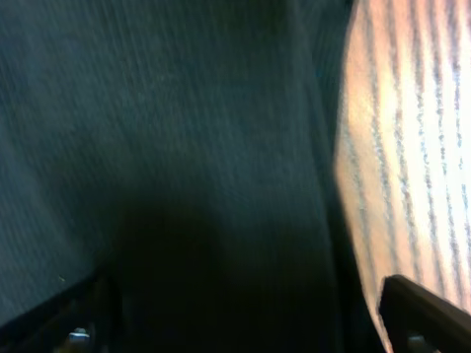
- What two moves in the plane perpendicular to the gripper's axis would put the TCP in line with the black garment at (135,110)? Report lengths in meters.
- 0.031 meters to the left, 0.050 meters up
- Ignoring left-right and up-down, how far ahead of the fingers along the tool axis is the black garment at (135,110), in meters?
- 0.019 meters
